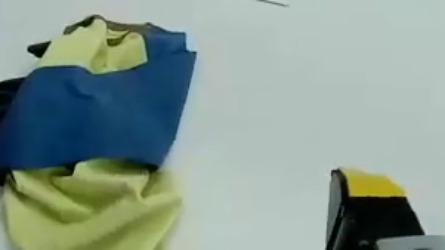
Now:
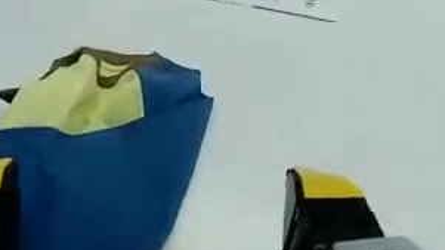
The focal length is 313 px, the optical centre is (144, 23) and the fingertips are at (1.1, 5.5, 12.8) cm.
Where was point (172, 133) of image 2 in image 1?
[168, 74]
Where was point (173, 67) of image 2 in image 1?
[164, 31]
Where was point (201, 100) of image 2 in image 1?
[187, 53]
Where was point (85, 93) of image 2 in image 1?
[101, 46]
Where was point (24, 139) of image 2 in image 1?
[59, 75]
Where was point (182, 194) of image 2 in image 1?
[180, 113]
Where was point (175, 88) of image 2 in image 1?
[168, 42]
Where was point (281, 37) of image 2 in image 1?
[247, 15]
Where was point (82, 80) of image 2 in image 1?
[99, 36]
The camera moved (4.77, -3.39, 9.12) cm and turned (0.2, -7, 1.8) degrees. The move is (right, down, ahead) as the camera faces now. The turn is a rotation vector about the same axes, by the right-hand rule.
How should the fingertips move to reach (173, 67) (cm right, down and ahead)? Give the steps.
Same point in image 1: (164, 31)
Lens distortion: small
With the camera's turn undone = (164, 31) rotated by (-0.2, 7, -1.8) degrees = (203, 31)
Parallax in y = 31 - 67 = -36 px
Pixels from centre = 31 - 23 = 8 px
Depth = (focal length * move down - pixels from centre * move ahead) / parallax = (313 * (-3.39) - 8 * 9.12) / (-36) = (-1061.07 - 72.96) / (-36) = -1134.03 / (-36) = 31.5 cm
Right of the camera = (x - centre x) * depth / focal length = (173 - 144) * 31.5 / 313 = 2.9 cm
Down from the camera = (y - centre y) * depth / focal length = (67 - 23) * 31.5 / 313 = 4.4 cm
Offset = (right, down, depth) - fingertips = (2.9, 4.4, 31.5) - (1.1, 5.5, 12.8) = (1.8, -1.1, 18.7) cm
Is that point where the fingertips would close? no
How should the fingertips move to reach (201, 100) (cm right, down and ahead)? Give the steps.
Same point in image 1: (187, 53)
Lens distortion: small
With the camera's turn undone = (187, 53) rotated by (-0.2, 7, -1.8) degrees = (228, 53)
Parallax in y = 53 - 100 = -47 px
Pixels from centre = 53 - 23 = 30 px
Depth = (focal length * move down - pixels from centre * move ahead) / parallax = (313 * (-3.39) - 30 * 9.12) / (-47) = (-1061.07 - 273.6) / (-47) = -1334.67 / (-47) = 28.4 cm
Right of the camera: about 5.3 cm
Down from the camera: about 7.2 cm
Offset = (right, down, depth) - fingertips = (5.3, 7.2, 28.4) - (1.1, 5.5, 12.8) = (4.2, 1.7, 15.6) cm
Is that point where the fingertips would close? no
